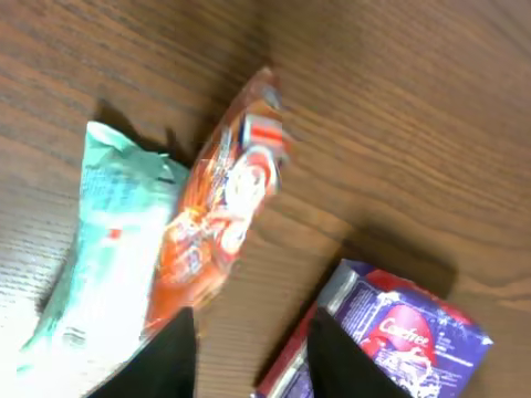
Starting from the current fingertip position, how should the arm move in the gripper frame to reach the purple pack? To bring the fingertips to the purple pack, the gripper must move 109 millimeters to the right, 103 millimeters down and 87 millimeters forward.
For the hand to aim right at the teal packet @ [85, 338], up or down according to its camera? Seen from the hand camera, aiming at the teal packet @ [85, 338] calls for a shift down.
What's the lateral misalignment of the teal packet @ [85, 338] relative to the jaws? The TCP must translate sideways to align with the teal packet @ [85, 338], by 77 millimeters to the left.
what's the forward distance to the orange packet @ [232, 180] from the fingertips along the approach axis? The approach-axis offset between the TCP and the orange packet @ [232, 180] is 59 millimeters.
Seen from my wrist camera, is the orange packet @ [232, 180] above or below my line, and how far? To line the gripper up with the orange packet @ [232, 180] in its own frame, it must move 17 millimeters up.
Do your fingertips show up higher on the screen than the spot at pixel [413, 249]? No.
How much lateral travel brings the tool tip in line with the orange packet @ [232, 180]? The lateral offset of the orange packet @ [232, 180] from the gripper fingertips is 5 millimeters to the left.
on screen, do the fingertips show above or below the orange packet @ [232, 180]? In the photo, the fingertips are below the orange packet @ [232, 180].
